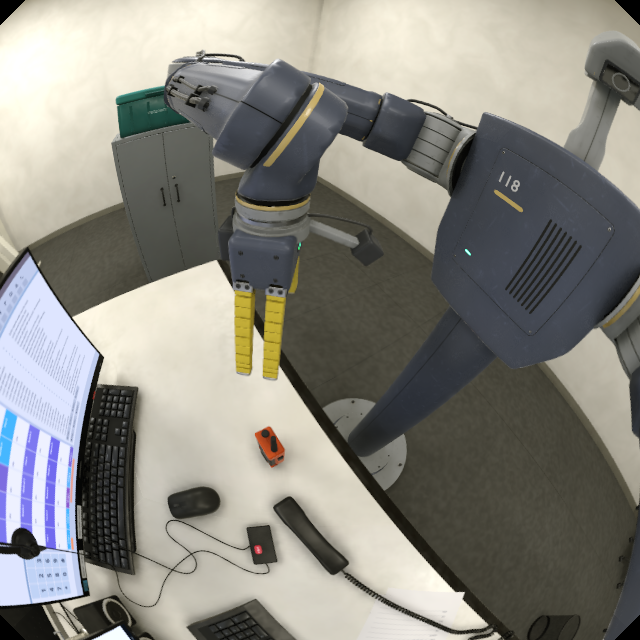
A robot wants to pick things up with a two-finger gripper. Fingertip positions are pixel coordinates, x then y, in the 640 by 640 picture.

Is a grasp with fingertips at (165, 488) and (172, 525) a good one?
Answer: No

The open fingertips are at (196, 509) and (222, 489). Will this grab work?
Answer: No

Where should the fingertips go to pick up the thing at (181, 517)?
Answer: [[188, 484], [199, 521]]

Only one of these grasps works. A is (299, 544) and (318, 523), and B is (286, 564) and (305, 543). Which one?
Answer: A

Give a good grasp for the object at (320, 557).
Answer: [[297, 544], [322, 528]]

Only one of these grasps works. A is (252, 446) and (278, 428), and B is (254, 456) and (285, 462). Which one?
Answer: A

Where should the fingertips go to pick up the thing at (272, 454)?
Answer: [[255, 445], [284, 429]]

